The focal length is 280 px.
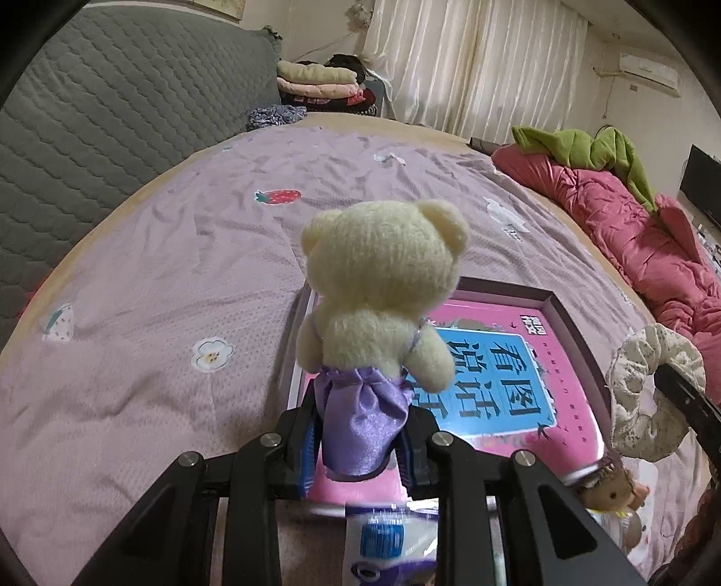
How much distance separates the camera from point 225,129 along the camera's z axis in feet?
2.47

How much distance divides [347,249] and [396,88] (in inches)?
108.19

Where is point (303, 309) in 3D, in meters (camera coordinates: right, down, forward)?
(-0.047, -0.005, 0.232)

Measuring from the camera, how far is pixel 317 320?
3.79 inches

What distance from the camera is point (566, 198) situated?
685mm

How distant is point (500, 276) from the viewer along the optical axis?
0.34 metres

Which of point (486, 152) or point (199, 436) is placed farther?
point (486, 152)

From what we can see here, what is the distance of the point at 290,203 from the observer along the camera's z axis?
0.39 metres

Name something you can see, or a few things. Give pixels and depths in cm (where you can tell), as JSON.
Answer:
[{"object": "grey padded headboard", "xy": [112, 103]}, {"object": "scrunchie", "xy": [649, 387]}, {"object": "small doll", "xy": [608, 482]}, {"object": "shallow box", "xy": [565, 326], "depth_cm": 26.5}, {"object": "cream teddy bear", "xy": [383, 288], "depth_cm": 8.3}]

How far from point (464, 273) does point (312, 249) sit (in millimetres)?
284

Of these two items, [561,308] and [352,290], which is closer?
[352,290]

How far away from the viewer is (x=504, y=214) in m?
0.47

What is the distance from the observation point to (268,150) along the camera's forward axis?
0.54 metres

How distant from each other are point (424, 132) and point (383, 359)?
144.0cm

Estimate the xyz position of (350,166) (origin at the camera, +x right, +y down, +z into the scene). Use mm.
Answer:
(-16, -308, 516)

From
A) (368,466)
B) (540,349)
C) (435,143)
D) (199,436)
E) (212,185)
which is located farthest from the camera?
(435,143)

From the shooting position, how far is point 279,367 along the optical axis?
0.691 ft

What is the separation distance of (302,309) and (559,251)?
52.3 cm
